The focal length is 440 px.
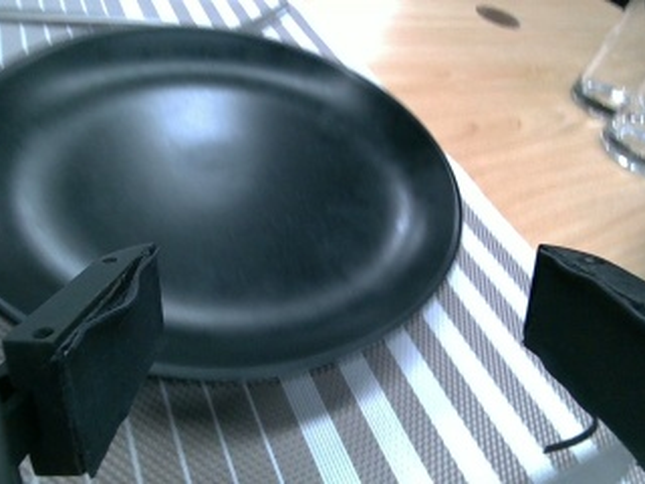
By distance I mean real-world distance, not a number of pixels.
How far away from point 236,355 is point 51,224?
0.090m

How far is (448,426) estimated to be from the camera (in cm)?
15.7

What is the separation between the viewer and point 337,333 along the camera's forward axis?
0.147m

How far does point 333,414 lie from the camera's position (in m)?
0.150

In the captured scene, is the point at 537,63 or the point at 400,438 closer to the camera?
the point at 400,438

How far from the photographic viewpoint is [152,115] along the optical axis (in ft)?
0.709

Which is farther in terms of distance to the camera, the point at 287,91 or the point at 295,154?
the point at 287,91

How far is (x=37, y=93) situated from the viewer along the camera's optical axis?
188 mm

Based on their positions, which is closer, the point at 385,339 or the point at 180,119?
the point at 385,339

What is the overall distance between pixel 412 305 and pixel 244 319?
5.9 cm

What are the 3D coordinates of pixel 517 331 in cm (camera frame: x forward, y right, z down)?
(19.2, 8.4, 3.9)

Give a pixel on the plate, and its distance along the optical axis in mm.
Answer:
[192, 190], 192 mm

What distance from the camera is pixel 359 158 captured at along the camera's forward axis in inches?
9.13

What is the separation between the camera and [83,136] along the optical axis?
19.3 centimetres

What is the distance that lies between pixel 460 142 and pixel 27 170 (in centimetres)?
23.8

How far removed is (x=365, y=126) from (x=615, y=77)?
226mm

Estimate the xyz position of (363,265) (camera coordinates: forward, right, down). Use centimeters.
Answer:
(18.3, 1.7, 1.0)

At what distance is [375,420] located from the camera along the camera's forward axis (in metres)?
0.152
